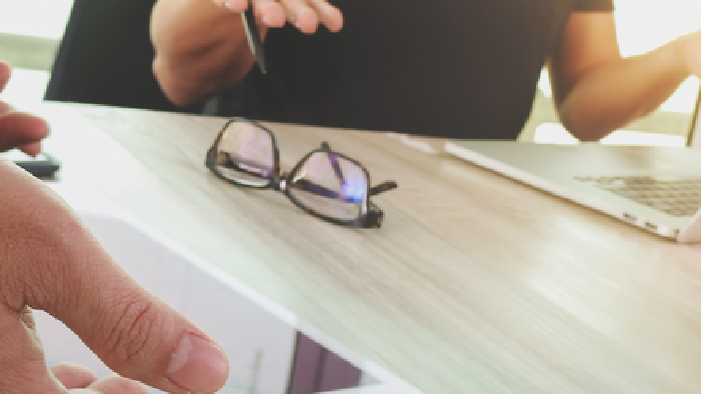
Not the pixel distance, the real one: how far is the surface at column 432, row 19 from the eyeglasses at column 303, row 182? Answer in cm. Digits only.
49.3
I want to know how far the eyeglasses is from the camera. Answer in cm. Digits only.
61.5
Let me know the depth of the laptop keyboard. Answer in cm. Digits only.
78.1
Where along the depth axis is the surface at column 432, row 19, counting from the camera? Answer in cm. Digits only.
105.5
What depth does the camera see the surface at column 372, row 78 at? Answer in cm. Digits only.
105.5
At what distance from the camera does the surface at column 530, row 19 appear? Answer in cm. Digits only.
111.8
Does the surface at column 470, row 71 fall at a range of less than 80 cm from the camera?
No
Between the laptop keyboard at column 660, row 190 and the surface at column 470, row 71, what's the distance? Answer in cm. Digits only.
38.1
